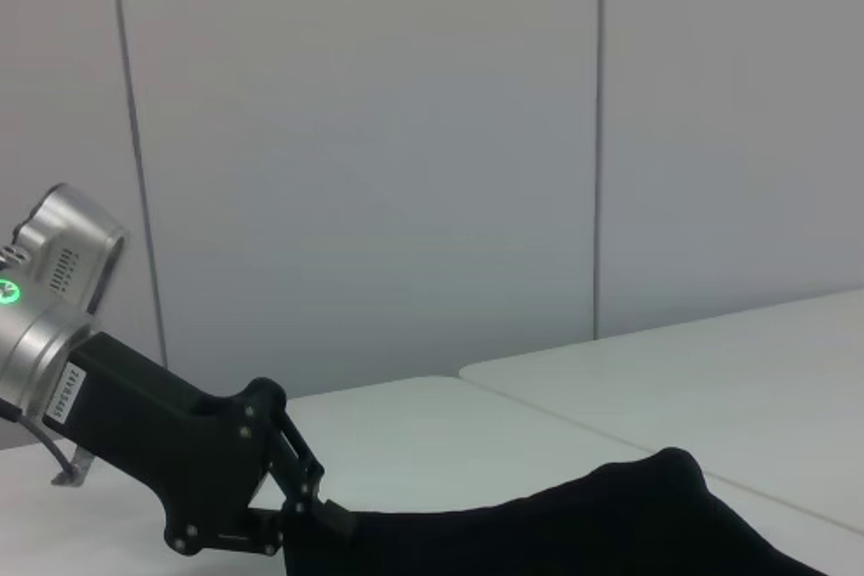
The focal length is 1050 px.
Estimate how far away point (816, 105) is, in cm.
101.1
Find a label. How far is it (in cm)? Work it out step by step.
Location: (72, 376)
Edge pixels: (54, 420), (77, 367)
Span in the image = √((77 − 54)² + (420 − 367)²) = 58 px
True span ≈ 2.5 cm
Depth = focal length × true span / span in the image = 1050 × 2.5 / 58 = 45.3 cm
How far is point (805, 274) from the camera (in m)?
1.067
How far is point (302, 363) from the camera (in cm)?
90.7
